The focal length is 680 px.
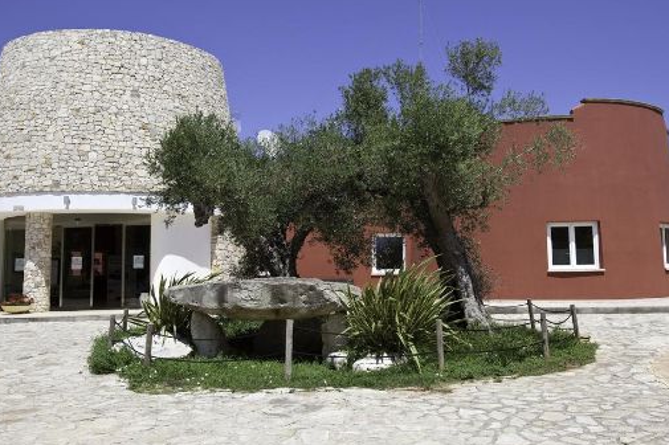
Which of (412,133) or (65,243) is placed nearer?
(412,133)

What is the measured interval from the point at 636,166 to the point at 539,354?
45.2 feet

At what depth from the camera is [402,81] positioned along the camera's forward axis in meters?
12.9

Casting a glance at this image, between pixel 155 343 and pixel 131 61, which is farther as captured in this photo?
pixel 131 61

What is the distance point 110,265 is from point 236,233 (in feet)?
39.8

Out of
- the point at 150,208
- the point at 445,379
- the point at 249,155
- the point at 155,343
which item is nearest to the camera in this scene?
the point at 445,379

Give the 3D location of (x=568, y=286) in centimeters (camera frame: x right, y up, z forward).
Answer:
(762, -209, 2191)

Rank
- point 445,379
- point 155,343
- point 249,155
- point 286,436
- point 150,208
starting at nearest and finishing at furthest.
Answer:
point 286,436, point 445,379, point 155,343, point 249,155, point 150,208

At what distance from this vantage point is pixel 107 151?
74.4 feet

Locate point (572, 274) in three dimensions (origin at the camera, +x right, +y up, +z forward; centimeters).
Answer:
(776, -170, 2193)

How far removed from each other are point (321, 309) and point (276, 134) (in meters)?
5.02

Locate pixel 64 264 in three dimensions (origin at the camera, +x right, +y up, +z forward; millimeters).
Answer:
(-9304, -1430, 23702)

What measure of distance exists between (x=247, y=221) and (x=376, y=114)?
345 cm

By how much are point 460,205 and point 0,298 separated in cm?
1902

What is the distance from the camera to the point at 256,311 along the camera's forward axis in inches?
436

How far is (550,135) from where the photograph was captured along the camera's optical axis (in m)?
13.0

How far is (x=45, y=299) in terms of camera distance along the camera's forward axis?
2284 cm

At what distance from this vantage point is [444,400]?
8.51 metres

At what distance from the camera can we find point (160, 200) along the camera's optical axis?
14014 mm

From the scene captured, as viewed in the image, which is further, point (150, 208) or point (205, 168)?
point (150, 208)

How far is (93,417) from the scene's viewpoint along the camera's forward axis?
802cm

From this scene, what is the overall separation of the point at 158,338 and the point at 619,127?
1706 centimetres

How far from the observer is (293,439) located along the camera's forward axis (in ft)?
22.5
